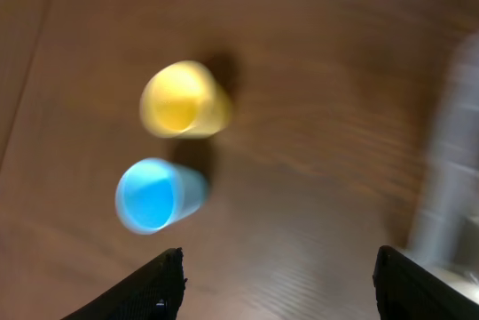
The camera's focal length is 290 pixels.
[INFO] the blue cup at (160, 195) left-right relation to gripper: Left
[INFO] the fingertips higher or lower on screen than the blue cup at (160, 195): Lower
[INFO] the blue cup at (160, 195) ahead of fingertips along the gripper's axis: 0.237 m
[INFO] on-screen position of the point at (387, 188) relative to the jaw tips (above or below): Above
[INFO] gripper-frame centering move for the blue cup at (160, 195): 0.141 m to the left / 0.128 m down
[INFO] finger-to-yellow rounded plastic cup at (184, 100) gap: 0.312 m
